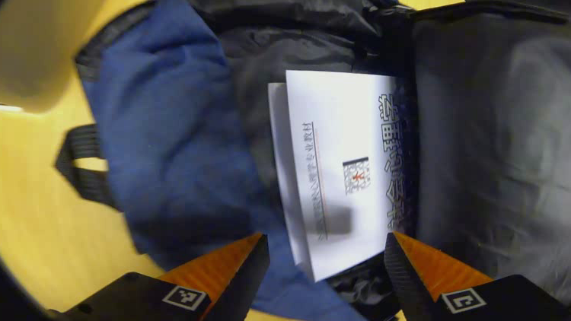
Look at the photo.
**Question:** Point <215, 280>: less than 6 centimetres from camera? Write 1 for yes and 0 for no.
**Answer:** 0

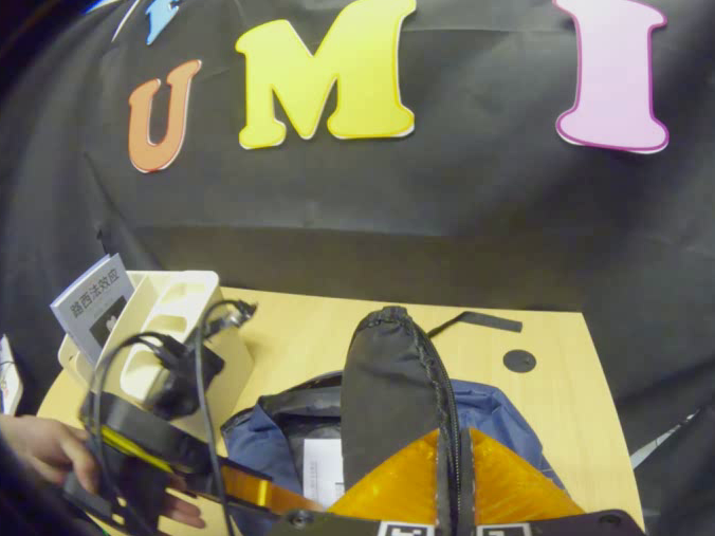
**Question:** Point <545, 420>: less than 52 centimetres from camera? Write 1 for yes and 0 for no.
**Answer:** 1

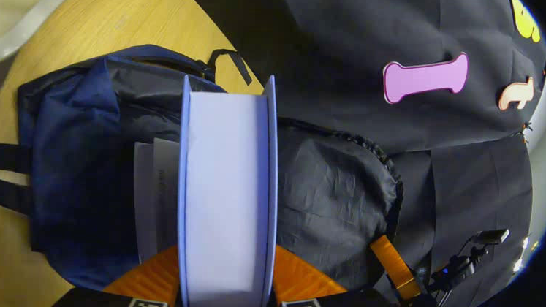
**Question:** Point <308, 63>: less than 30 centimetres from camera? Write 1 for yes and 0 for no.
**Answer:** 0

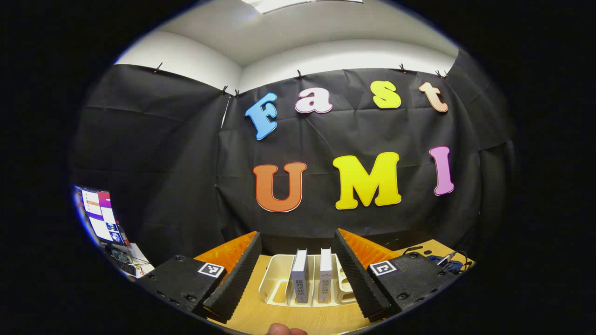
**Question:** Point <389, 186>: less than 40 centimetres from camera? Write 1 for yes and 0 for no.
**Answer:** 0

